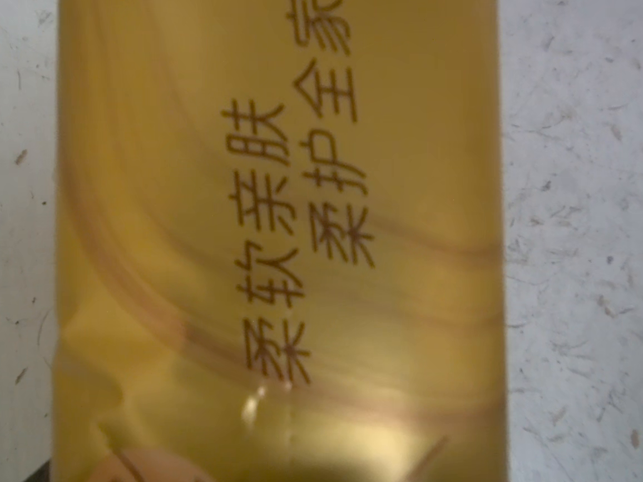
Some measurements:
the spot at pixel [362, 287] depth (from camera) = 6.0 centimeters.
dist the spot at pixel [390, 443] to the spot at pixel [288, 188] = 4.0 centimeters.
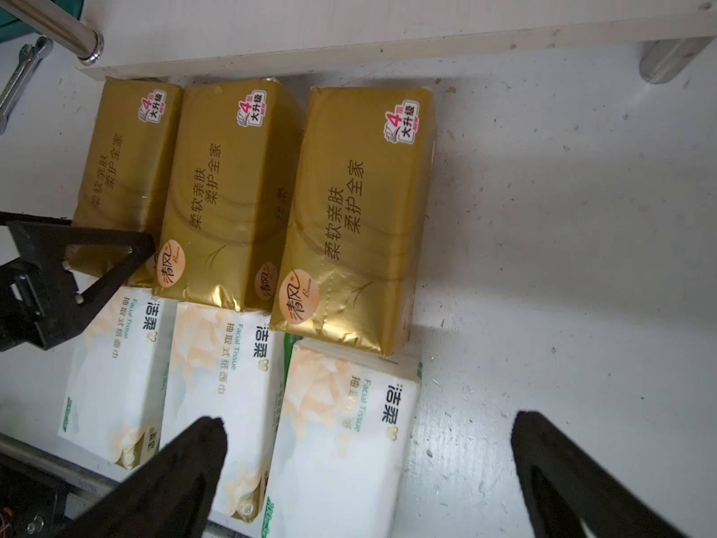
the spot at pixel [368, 56] depth (from camera) = 20.3 centimeters.
dist the spot at pixel [589, 366] to the spot at pixel [404, 192] = 17.4 centimeters.
